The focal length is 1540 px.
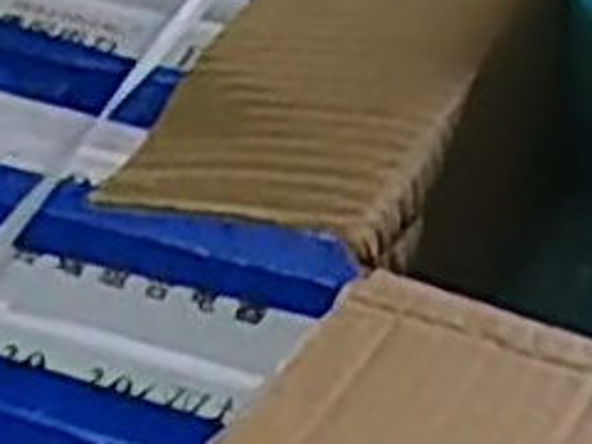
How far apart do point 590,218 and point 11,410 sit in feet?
0.780

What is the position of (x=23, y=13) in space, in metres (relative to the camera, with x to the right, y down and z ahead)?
(-0.136, -0.105, 0.793)

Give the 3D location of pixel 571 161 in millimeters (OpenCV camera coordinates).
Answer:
(106, -23, 588)

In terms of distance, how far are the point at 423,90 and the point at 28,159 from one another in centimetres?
25.3

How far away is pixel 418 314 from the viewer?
43.9 cm

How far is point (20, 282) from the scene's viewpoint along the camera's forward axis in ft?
2.159

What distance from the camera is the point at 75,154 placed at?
710mm

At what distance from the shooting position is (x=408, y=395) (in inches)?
16.21

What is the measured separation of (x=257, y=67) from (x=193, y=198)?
6.3 centimetres

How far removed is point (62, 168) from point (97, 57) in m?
0.063

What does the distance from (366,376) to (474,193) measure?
0.194 m

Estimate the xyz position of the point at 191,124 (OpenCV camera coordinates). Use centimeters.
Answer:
(-3.6, -3.4, 54.4)

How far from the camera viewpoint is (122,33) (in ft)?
2.513

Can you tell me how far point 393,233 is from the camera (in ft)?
1.545

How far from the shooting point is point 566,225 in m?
0.598

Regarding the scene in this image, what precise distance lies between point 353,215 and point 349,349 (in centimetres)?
5.2

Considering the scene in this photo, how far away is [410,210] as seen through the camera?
476 millimetres

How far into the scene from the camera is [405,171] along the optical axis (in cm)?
48.0
